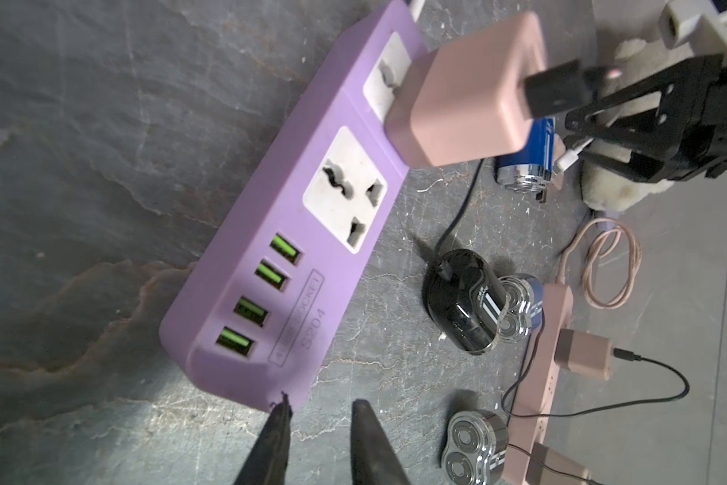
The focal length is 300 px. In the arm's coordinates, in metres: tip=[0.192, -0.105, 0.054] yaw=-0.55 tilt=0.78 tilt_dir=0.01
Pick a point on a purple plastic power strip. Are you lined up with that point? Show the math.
Purple plastic power strip: pixel (282, 362)
Going straight down, the gripper lands at: (298, 405)
Gap right in the picture ≈ -0.007 m
Gap up in the picture ≈ 0.017 m
Picture right, in the arm's axes = (cos(yaw), sin(yaw)) = (cos(-0.55), sin(-0.55)) = (0.853, -0.523)
Picture up, in the arm's axes = (-sin(yaw), cos(yaw)) = (0.523, 0.853)
Move = gap right · picture right + gap up · picture up = -0.007 · (0.853, -0.523) + 0.017 · (0.523, 0.853) = (0.003, 0.018) m
Target = tip + move = (0.192, -0.105) + (0.003, 0.018) = (0.195, -0.087) m
Distance to move = √(0.003² + 0.018²) = 0.018 m
Lined up (within 0.02 m)? 0.018 < 0.02, so yes
